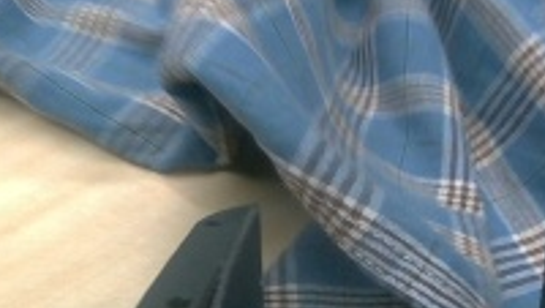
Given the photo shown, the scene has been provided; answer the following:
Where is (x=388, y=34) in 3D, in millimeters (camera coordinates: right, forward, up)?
(41, 210, 42)

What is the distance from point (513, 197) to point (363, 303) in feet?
0.229

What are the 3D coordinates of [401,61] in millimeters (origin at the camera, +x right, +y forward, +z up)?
(45, 203, 32)

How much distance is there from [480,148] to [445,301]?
0.096 meters

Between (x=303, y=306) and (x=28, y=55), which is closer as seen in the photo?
(x=303, y=306)

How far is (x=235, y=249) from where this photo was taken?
0.293 ft

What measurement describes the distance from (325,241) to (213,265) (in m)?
0.082

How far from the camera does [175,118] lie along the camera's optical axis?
0.601ft

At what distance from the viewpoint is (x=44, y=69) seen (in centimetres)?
20.0

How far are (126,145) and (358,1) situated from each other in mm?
101

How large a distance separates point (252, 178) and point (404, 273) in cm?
7.3

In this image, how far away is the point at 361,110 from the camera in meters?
0.196

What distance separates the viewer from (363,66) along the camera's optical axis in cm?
20.9

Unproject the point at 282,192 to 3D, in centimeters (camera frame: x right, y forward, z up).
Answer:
(0.3, 17.6, -1.2)

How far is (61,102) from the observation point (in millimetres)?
194

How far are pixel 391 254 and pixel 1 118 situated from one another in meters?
0.137

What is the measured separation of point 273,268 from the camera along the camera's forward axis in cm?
15.7

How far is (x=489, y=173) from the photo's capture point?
192 mm

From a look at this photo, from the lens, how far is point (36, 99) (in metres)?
0.194
